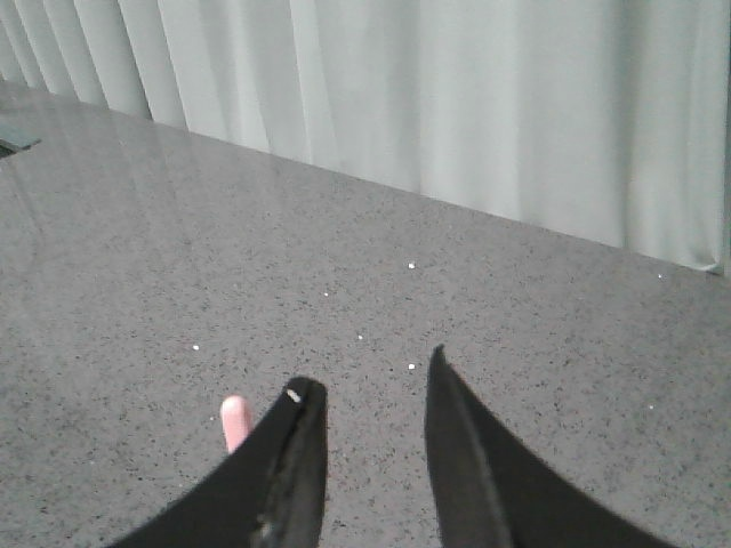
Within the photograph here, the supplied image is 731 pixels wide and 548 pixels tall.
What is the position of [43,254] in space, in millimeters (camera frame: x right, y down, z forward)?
(-371, -8, 662)

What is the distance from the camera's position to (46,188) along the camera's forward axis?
816mm

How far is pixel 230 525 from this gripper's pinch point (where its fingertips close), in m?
0.054

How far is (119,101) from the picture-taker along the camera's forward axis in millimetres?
1074

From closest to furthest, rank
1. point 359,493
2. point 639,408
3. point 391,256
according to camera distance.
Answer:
point 359,493
point 639,408
point 391,256

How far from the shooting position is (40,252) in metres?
0.665

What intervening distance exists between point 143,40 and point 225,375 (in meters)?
0.699

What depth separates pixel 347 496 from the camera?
368mm

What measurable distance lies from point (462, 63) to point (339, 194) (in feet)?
0.738

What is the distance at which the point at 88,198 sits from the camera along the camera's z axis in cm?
78.0

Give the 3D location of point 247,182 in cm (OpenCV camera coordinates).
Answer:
(-16.1, -11.1, 78.9)

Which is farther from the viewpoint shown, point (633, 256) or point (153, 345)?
point (633, 256)

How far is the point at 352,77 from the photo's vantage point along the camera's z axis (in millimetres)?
689

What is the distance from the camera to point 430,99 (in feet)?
2.141

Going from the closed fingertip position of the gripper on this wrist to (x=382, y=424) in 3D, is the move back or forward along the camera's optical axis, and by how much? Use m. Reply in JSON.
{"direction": "forward", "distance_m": 0.299}

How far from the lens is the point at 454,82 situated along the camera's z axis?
24.57 inches

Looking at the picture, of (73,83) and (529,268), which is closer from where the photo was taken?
(529,268)

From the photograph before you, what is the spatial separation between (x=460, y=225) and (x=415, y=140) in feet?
0.409

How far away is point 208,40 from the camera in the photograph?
84.3cm

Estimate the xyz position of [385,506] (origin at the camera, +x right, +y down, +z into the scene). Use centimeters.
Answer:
(1.5, 15.6, 36.1)

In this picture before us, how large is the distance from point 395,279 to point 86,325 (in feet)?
0.989

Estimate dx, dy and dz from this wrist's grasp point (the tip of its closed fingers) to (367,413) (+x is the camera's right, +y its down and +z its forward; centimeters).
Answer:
(0.1, 8.3, 30.8)

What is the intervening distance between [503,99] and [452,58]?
73 mm

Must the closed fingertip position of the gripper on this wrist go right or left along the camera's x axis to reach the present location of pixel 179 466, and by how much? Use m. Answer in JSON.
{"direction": "left", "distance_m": 0.130}

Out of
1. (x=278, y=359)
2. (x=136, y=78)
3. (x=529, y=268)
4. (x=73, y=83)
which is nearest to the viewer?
(x=278, y=359)

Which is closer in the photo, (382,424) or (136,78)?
(382,424)

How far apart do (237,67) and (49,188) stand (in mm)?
321
